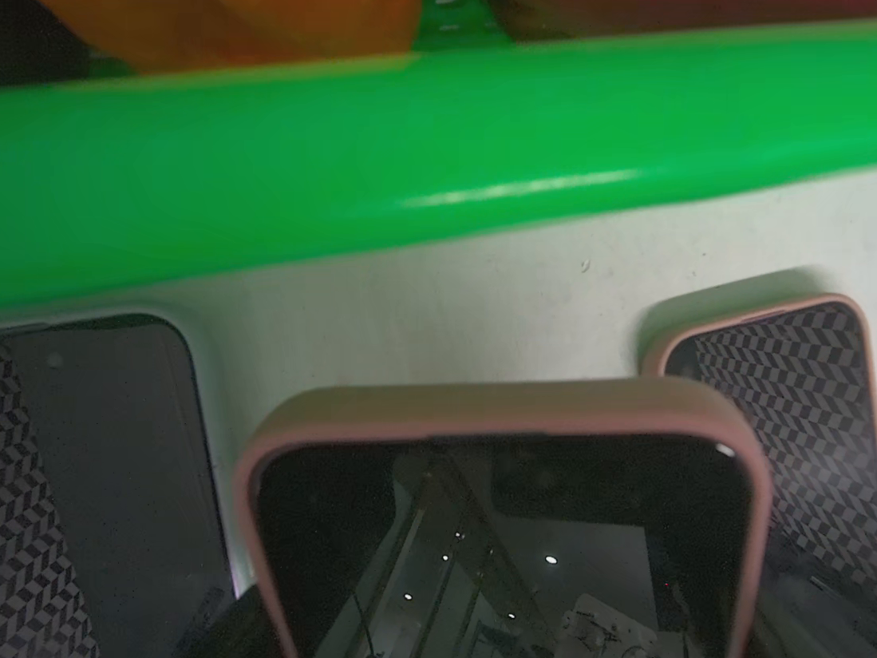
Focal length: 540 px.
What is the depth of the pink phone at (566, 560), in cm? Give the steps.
True size ≈ 6.8 cm
Edges: (255, 570), (762, 555)
Apparent size = √((762 - 255)² + (570 - 555)²) = 507 px
Distance from the camera = focal length · true size / apparent size = 540 · 6.8 / 507 = 7.2 cm
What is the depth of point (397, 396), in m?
0.071
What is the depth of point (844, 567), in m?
0.174
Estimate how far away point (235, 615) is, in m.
0.079
